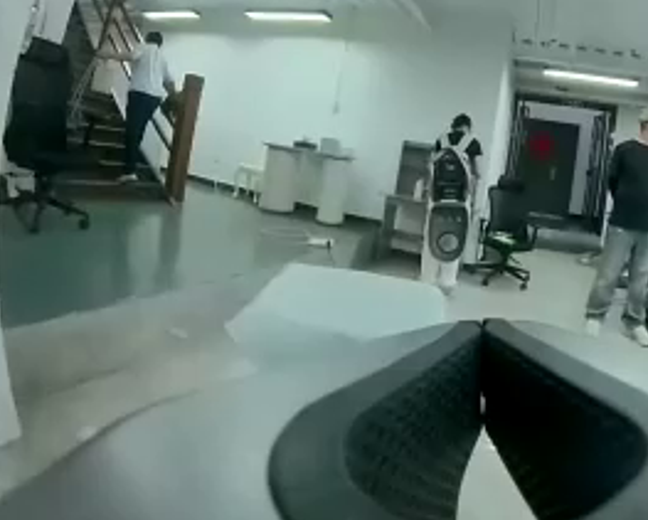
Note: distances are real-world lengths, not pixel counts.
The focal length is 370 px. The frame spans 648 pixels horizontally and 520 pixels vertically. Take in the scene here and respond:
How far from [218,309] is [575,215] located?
647.4 centimetres

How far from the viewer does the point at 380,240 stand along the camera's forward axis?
3.931 metres

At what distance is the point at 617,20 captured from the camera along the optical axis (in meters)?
2.320

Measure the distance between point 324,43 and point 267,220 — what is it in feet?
7.521

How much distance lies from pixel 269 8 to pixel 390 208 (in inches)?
113.07

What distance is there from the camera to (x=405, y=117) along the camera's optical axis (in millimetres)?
3878

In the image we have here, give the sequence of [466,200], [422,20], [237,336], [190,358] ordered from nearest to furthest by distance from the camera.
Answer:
[237,336] → [190,358] → [466,200] → [422,20]

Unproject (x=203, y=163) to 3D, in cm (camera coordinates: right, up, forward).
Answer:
(-172.5, 125.2, 538.2)

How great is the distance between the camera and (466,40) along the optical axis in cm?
338.2

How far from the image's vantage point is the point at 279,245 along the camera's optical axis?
10.159ft

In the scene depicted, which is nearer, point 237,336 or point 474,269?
point 237,336

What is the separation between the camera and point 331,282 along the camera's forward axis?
1.239m

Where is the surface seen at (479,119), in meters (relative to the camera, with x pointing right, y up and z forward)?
(1.579, 1.452, 3.500)

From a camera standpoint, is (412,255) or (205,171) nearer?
(412,255)

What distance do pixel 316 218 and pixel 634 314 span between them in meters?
3.259

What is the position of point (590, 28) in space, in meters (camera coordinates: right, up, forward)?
(2.686, 2.380, 2.687)

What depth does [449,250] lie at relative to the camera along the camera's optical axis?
2755mm

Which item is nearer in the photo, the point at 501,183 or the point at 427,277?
the point at 427,277

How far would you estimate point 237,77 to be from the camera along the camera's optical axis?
4.899m

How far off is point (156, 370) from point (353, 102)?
3.461 m

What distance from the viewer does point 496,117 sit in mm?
3413

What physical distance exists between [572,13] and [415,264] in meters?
3.145

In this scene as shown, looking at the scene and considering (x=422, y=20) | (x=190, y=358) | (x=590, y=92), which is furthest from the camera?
(x=590, y=92)
